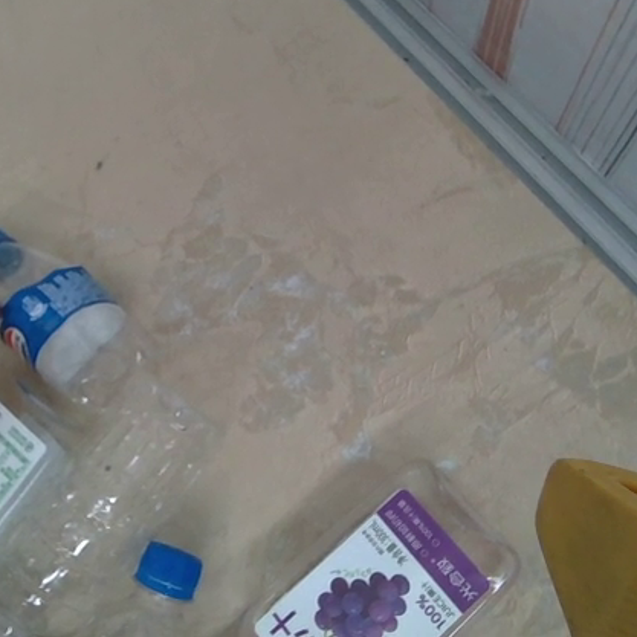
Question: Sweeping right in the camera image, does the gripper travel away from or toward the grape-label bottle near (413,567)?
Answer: toward

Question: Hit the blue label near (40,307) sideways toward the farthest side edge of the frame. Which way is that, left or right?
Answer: right

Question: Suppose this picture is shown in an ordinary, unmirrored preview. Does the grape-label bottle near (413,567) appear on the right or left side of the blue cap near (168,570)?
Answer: right

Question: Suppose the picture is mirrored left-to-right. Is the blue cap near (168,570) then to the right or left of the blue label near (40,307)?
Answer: left

